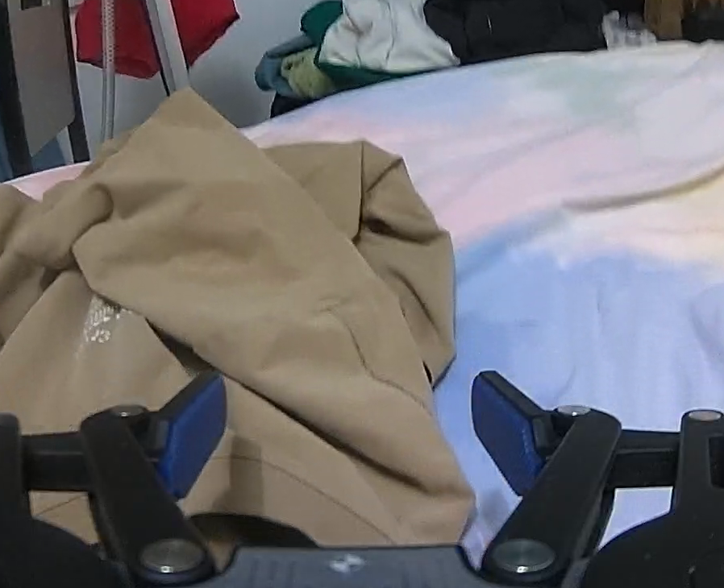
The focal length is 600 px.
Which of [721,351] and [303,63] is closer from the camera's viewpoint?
[721,351]

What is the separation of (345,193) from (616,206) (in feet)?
0.62

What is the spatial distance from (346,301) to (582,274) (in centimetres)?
15.0

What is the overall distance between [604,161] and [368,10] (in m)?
0.96

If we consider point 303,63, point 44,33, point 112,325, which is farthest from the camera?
point 303,63

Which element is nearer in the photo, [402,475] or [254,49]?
[402,475]

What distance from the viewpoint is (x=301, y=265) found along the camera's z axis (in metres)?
0.29

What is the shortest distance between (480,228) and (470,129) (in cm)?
17.4

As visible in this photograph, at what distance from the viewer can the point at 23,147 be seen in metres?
0.97

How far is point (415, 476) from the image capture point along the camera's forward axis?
20.9 centimetres

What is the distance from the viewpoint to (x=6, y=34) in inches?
34.09

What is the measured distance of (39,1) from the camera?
1.00m

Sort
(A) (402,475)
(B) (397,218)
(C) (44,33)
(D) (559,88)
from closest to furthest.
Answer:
(A) (402,475), (B) (397,218), (D) (559,88), (C) (44,33)

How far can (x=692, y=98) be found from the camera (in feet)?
1.72

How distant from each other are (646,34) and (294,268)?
1.53m

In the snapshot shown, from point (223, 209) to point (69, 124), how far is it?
1.19 metres

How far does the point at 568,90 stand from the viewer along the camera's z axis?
57.2cm

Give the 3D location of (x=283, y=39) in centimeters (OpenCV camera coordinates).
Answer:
(-22.9, -73.8, 163.1)

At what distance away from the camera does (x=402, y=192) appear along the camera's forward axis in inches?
15.53

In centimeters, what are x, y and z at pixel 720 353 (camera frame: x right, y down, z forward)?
(18.1, 3.3, 26.5)

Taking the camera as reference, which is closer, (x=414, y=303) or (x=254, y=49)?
(x=414, y=303)

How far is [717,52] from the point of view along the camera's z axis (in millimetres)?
627

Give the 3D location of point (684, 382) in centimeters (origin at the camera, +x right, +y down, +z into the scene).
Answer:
(15.2, 4.4, 25.3)
